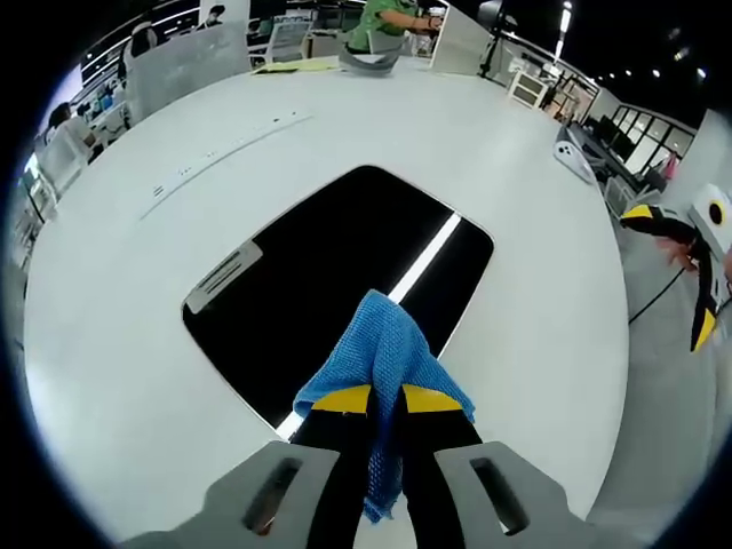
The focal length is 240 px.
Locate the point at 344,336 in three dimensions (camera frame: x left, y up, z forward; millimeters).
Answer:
(18, -30, 125)

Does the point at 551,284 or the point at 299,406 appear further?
the point at 551,284

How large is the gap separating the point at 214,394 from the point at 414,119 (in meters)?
0.448

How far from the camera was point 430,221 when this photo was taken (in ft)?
0.682

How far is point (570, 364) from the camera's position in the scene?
0.546 feet

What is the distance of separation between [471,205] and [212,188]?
0.929ft

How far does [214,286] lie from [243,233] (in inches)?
2.07

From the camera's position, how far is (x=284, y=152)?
0.242 meters

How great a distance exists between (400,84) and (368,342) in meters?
0.667

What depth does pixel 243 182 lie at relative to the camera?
8.18 inches

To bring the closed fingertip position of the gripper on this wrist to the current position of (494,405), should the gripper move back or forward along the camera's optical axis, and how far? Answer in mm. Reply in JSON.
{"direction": "forward", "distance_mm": 20}

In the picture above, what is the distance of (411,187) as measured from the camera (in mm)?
229

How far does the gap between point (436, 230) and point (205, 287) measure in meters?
0.192

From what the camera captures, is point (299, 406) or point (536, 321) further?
point (536, 321)

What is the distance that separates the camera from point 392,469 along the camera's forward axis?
0.085 m

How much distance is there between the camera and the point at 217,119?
292mm

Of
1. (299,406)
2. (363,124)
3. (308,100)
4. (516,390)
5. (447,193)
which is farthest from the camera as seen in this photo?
(308,100)

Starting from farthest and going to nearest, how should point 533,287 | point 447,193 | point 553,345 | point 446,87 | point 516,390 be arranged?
point 446,87, point 447,193, point 533,287, point 553,345, point 516,390

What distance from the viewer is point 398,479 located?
0.082 meters

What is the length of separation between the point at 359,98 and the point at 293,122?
0.169 metres

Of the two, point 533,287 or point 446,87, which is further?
point 446,87

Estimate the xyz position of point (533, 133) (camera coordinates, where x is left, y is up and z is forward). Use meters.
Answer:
(-0.463, 0.437, 0.511)

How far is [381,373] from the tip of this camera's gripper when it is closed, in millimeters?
16

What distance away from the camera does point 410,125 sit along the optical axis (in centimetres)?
32.7

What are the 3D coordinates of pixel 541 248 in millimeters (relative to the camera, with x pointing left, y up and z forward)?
(-188, 36, 232)

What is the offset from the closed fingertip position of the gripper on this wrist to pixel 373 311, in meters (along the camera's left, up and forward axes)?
(0.000, 0.033, 0.006)

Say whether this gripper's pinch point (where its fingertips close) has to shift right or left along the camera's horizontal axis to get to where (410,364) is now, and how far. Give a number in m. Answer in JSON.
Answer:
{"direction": "right", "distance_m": 0.019}
